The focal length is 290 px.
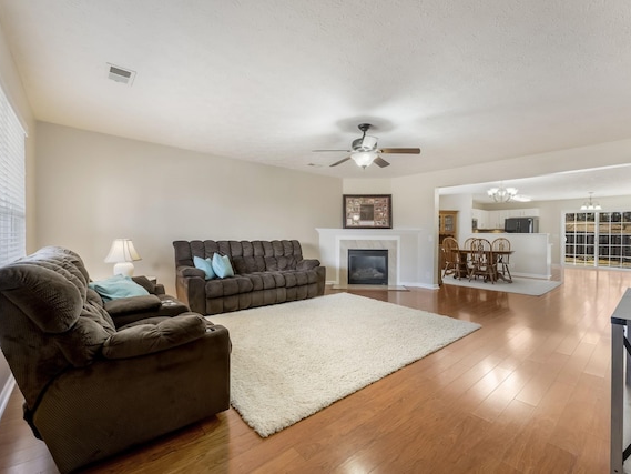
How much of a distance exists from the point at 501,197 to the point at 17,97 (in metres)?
8.04

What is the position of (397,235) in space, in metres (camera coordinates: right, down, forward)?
(1.76, -0.03, 6.18)

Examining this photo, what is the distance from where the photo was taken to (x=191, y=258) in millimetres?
4359

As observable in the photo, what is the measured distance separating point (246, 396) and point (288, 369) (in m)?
0.46

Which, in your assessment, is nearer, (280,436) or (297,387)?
(280,436)

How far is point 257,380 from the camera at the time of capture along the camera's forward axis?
7.20ft

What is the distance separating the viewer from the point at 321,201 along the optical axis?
6299 millimetres

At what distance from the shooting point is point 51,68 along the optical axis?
2.34m

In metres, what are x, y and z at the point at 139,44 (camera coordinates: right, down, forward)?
(-1.20, -1.31, 2.01)

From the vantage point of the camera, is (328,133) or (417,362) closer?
(417,362)

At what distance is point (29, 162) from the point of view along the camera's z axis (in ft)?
10.2

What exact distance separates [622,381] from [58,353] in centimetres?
244

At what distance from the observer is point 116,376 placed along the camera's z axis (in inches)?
56.7

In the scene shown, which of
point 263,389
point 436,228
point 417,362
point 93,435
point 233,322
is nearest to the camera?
point 93,435

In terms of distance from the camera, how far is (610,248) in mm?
8542

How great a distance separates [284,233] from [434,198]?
10.3 ft

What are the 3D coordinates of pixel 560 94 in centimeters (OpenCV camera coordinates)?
(218, -126, 254)

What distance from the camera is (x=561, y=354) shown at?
2642 mm

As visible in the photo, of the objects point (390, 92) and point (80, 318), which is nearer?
point (80, 318)

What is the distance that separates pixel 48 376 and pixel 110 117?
3006 millimetres

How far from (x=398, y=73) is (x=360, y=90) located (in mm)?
367

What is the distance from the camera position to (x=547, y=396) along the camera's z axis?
1983 millimetres

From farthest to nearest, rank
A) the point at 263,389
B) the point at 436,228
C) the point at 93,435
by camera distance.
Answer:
the point at 436,228, the point at 263,389, the point at 93,435
